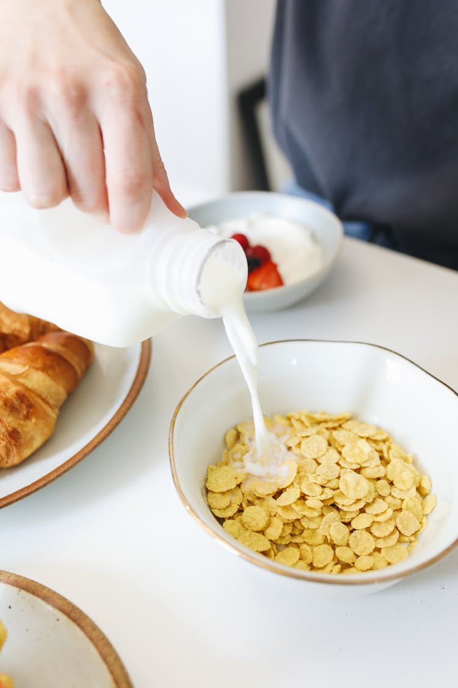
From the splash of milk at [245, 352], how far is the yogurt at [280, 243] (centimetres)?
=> It comes to 23.5 centimetres.
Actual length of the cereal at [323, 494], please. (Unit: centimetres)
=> Roughly 13.1 centimetres at its longest.
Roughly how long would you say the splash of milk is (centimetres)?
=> I'd say 13.1 centimetres.
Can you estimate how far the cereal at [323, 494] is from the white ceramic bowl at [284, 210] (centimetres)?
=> ~33.2 centimetres
